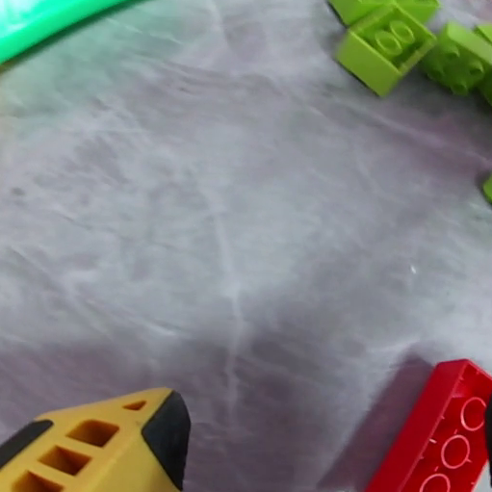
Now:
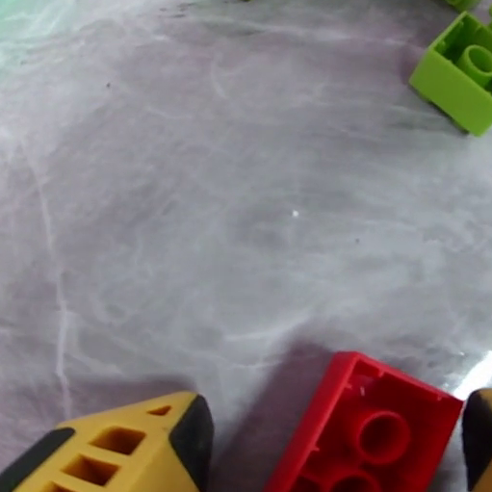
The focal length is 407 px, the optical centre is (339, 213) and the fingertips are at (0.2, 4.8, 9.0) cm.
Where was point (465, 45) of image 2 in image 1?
out of view
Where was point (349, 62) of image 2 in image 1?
[445, 164]
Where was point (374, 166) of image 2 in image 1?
[458, 243]
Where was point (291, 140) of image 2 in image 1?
[410, 217]
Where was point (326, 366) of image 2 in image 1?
[429, 372]
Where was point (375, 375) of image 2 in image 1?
[476, 375]
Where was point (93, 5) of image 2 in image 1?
[249, 57]
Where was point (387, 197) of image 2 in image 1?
[464, 266]
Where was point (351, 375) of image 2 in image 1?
[460, 374]
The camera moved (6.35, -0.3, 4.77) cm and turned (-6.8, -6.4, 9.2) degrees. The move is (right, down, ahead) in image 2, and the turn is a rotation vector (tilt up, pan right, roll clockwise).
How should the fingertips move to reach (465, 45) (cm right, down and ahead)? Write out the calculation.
Match in image 1: out of view, so can't triangulate
Estimated depth: about 13.4 cm
Right of the camera: about 4.6 cm
Down from the camera: about -6.1 cm
Offset = (right, down, depth) - fingertips = (4.6, -6.1, 13.4) - (0.2, 4.8, 9.0) = (4.4, -10.9, 4.4) cm
Between the fingers? no
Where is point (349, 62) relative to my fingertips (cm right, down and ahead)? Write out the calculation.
Match in image 1: (445, 164)
Lens distortion: small
With the camera's turn undone = (445, 164) rotated by (6.8, 6.4, -9.2) degrees = (484, 90)
Shift in x = 484 - 349 = 135 px
Pixels from centre = 484 - 339 = 145 px
Depth = (focal length * move right - pixels from centre * move ahead) / shift = (407 * 6.35 - 145 * 4.77) / 135 = (2584.45 - 691.65) / 135 = 1892.8 / 135 = 14.0 cm
Right of the camera: about 0.3 cm
Down from the camera: about -5.5 cm
Offset = (right, down, depth) - fingertips = (0.3, -5.5, 14.0) - (0.2, 4.8, 9.0) = (0.1, -10.3, 5.0) cm
Between the fingers? no
